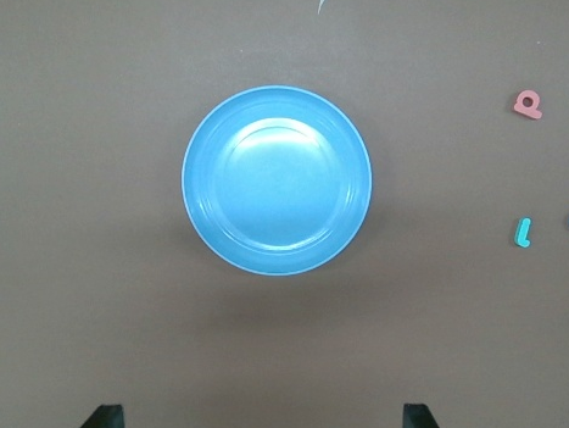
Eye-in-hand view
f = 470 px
please estimate depth for point (x=425, y=68)
(in cm) Reply in plain English.
Answer: About 49.9 cm.
Estimate how far point (x=425, y=68) lies from point (x=525, y=34) in the physical scene. (in cm) Reply in plain English.
Answer: My estimate is 10.9 cm.
How far is point (x=509, y=424) to point (x=328, y=34) (cm)? Reply in plain English.
Answer: My estimate is 50.6 cm.
